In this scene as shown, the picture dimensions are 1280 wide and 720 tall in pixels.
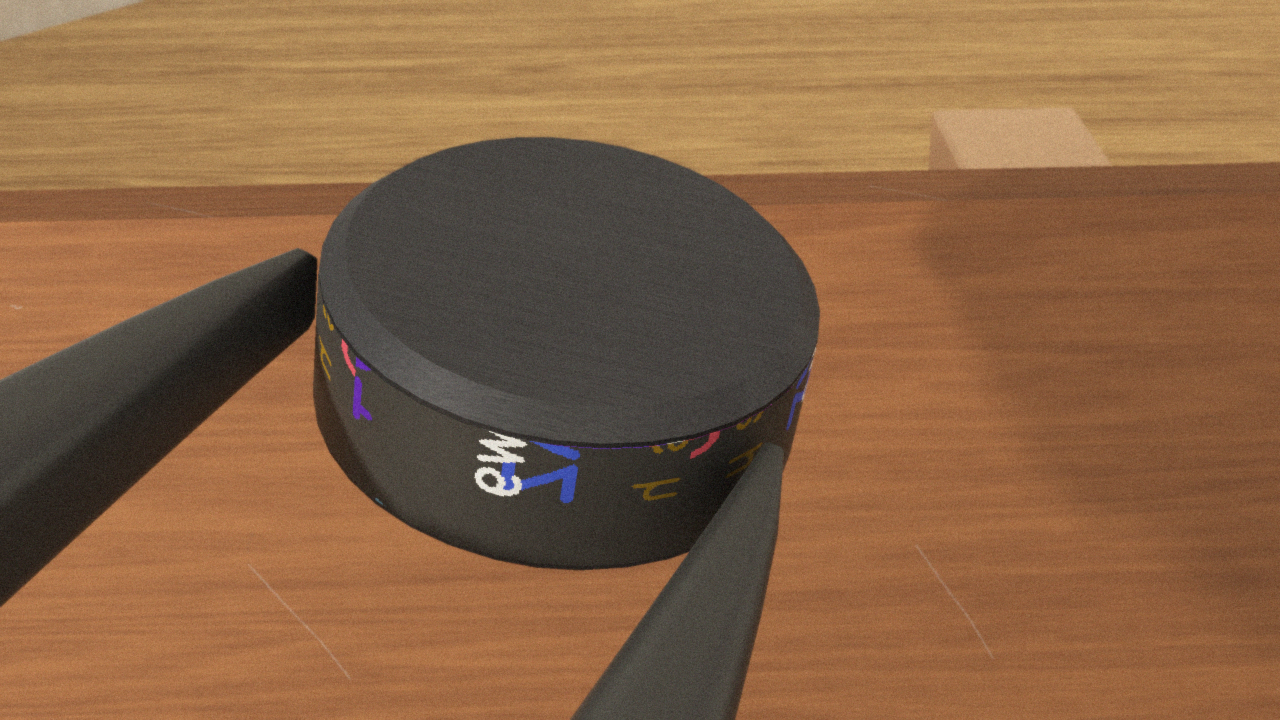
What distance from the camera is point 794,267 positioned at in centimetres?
33.2

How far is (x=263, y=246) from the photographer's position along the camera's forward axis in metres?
0.477

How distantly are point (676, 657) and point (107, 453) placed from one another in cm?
9.4

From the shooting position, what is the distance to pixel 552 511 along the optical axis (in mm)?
303

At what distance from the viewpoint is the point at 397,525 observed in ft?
1.694

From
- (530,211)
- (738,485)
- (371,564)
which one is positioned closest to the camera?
(738,485)

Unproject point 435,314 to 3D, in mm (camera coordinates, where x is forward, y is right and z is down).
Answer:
(308, -33, -7)

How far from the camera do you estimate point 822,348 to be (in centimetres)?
49.7

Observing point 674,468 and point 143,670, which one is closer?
point 674,468

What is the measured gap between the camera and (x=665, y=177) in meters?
0.349

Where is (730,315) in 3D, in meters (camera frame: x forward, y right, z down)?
(0.319, 0.015, -0.007)

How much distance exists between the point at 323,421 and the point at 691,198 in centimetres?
7.6

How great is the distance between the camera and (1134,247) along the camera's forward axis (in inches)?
19.19

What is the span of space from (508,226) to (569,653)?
23.3cm

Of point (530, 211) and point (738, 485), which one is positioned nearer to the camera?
point (738, 485)

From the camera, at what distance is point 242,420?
0.499 metres

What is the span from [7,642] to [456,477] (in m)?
0.274

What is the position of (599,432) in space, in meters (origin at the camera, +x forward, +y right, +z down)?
(0.295, -0.006, 0.011)

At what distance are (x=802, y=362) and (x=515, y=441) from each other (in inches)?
2.05

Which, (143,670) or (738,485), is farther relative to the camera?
(143,670)

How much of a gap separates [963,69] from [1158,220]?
334.8 centimetres

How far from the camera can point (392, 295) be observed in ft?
1.018

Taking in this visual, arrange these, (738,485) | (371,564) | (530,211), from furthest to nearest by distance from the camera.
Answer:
1. (371,564)
2. (530,211)
3. (738,485)
